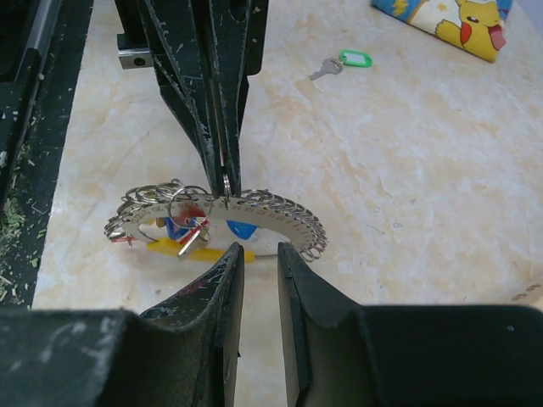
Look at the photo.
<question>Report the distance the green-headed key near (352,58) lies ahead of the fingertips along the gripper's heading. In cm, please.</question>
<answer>33.6 cm.</answer>
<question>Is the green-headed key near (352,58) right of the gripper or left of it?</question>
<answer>Right.</answer>
